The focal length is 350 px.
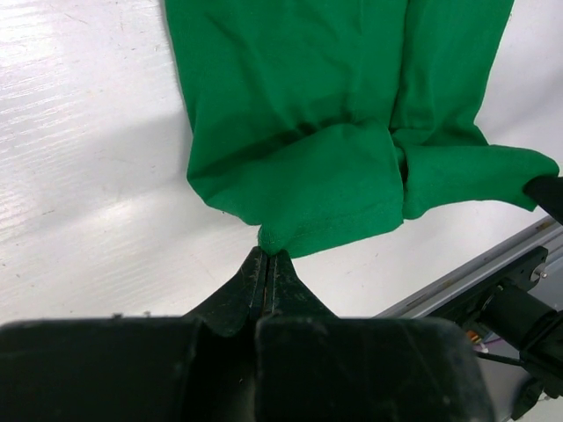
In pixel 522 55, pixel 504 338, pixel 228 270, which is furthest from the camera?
pixel 504 338

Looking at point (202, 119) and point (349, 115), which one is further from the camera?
point (349, 115)

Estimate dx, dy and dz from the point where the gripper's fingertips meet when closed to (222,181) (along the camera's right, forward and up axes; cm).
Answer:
(-2.8, 3.7, 3.5)

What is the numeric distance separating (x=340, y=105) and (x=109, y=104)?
0.414ft

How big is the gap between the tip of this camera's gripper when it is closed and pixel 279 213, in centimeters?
1.8

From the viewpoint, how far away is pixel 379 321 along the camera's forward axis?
0.111 feet

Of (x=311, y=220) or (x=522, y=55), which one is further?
(x=522, y=55)

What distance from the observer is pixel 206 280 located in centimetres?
22.6

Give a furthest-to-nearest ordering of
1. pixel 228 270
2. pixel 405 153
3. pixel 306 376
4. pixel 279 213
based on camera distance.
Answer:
pixel 228 270
pixel 405 153
pixel 279 213
pixel 306 376

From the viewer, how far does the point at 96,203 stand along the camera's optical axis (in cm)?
17.4

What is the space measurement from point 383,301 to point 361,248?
0.084 metres

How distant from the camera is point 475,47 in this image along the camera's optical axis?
0.764ft

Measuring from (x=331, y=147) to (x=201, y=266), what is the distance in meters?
0.111

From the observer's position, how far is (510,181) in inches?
8.60

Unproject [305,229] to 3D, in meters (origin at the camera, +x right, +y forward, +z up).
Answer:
(0.010, 0.159, -0.006)

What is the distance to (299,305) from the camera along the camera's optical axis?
0.275 feet

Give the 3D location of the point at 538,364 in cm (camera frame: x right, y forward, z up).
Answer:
(25.8, 34.5, -15.0)

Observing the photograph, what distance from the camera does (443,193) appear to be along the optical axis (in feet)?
0.687

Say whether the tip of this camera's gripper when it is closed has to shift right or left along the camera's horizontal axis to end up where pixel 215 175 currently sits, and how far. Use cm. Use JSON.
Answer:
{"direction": "left", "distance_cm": 3.2}

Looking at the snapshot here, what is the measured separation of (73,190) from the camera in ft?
0.546

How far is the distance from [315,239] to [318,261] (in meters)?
0.107

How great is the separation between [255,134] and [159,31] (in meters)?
0.067

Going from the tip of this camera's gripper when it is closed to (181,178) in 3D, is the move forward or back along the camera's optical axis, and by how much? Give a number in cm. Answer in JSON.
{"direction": "forward", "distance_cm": 3.9}

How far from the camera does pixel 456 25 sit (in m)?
0.213

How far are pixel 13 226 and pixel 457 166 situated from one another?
0.780 ft

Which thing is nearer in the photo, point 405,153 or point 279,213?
point 279,213

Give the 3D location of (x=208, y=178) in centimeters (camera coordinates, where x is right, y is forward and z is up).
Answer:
(-4.1, 18.7, 2.1)
